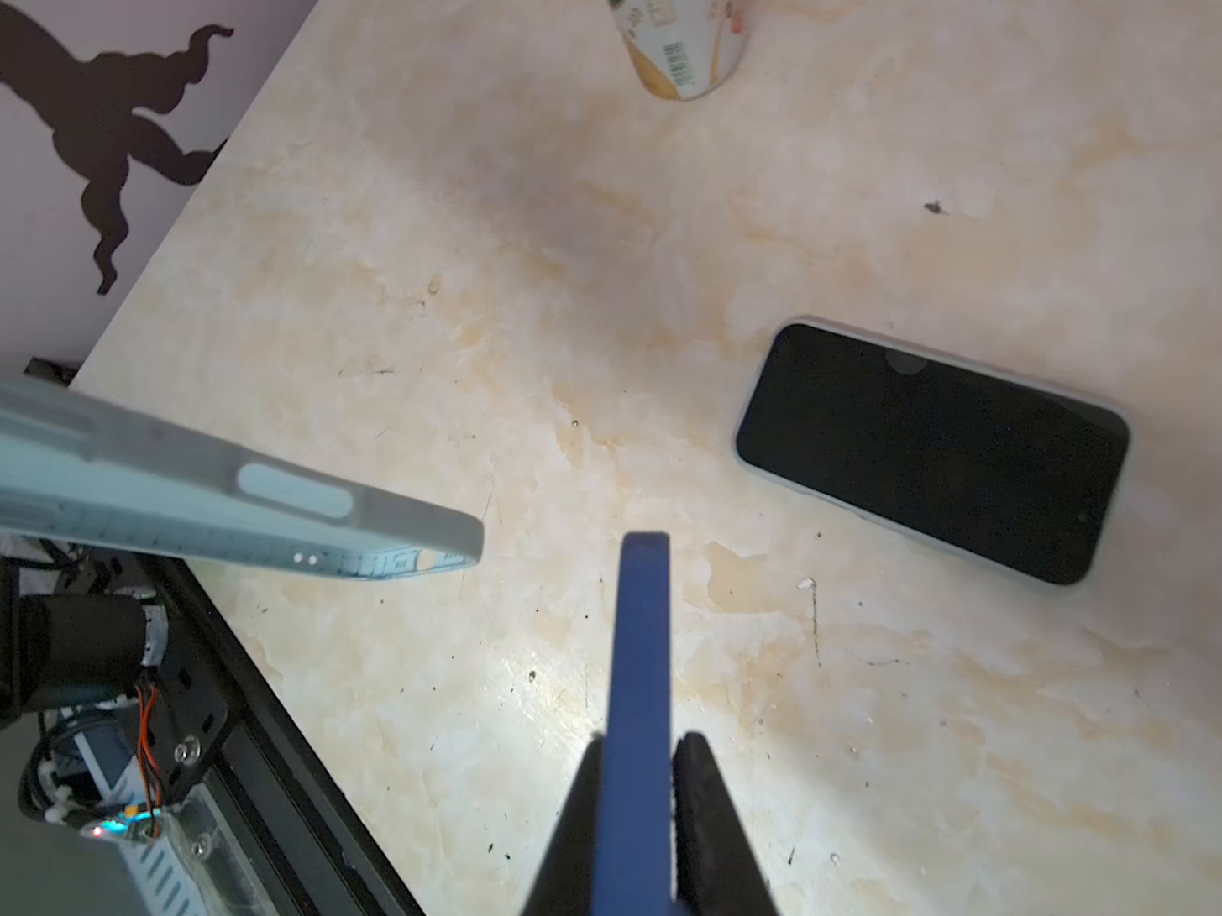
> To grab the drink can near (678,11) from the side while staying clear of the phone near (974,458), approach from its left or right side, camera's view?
left
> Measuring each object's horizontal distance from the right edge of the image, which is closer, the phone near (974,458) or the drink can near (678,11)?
the phone
